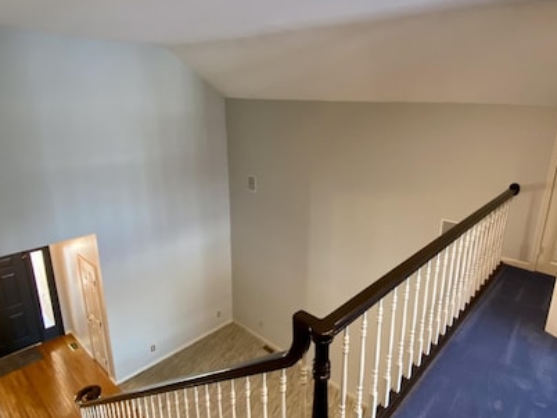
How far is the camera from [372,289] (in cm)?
158

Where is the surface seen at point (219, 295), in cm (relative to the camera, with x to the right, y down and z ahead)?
(-106, 160, 726)

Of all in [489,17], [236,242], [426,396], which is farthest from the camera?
[236,242]

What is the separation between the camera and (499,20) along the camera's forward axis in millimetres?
2608

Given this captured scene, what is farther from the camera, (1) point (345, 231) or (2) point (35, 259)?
(2) point (35, 259)

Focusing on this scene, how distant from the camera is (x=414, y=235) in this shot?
4515 millimetres

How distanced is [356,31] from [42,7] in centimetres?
251

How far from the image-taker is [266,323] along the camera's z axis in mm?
6789

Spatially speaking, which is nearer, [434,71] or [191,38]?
[434,71]

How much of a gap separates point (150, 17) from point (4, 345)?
21.4 ft

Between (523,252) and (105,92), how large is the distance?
526 centimetres

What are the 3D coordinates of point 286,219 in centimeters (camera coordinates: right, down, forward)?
(15, 16, 606)

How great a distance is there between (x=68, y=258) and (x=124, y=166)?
8.43 feet

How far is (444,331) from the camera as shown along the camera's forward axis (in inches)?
104

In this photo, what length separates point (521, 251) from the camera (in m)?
3.65

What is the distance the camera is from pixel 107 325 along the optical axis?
5881mm

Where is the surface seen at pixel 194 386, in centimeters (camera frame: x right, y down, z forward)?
(-49, 107, 236)

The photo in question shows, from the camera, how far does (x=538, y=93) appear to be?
3184 millimetres

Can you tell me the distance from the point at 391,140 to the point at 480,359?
279cm

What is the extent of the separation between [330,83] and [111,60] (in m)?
2.85

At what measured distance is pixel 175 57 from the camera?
5660 millimetres

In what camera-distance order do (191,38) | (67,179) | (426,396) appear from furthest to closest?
(67,179) → (191,38) → (426,396)
